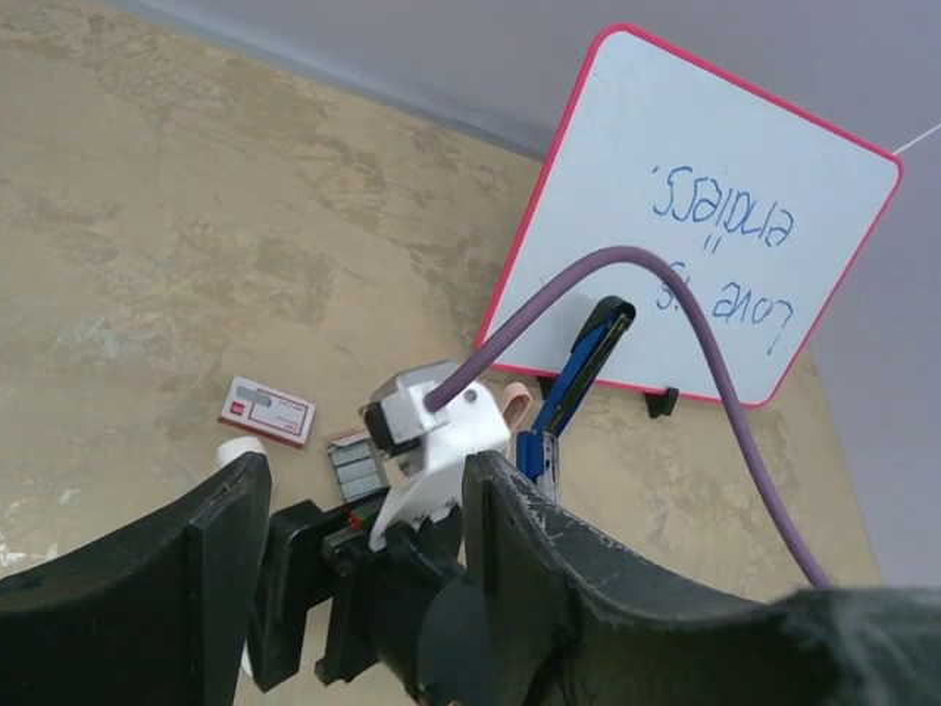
- Distance the end effector must still advance to come level with the red-and-white box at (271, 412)?
- 0.221 metres
- Is the red-and-white box leftward or rightward of the gripper?
- Left
